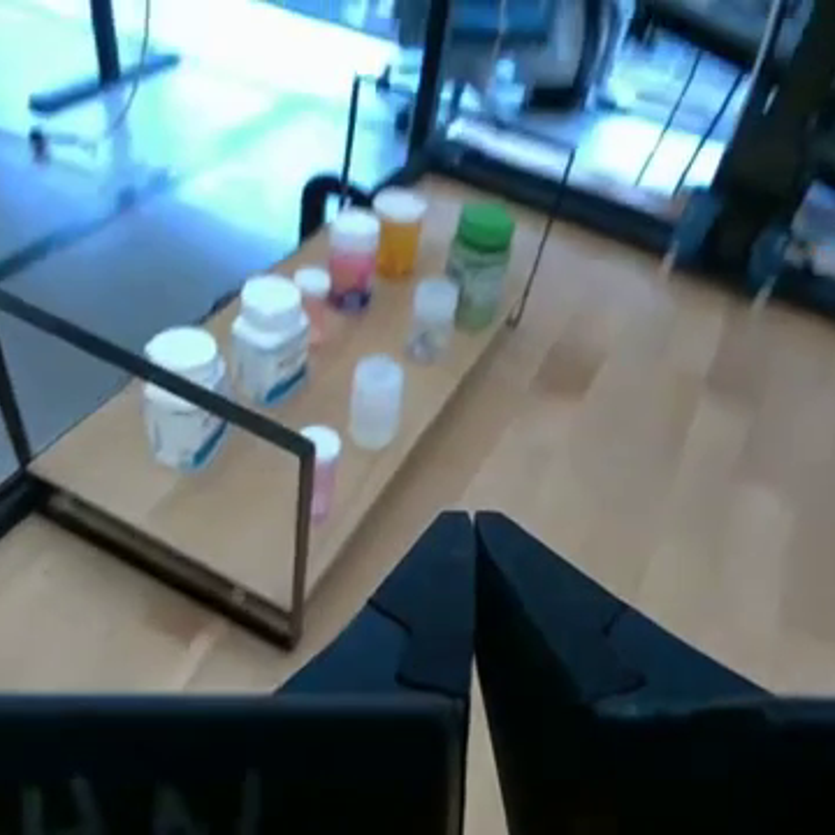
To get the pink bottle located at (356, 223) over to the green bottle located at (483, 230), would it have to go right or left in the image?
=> Right.
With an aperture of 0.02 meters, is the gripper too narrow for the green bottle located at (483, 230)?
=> Yes.
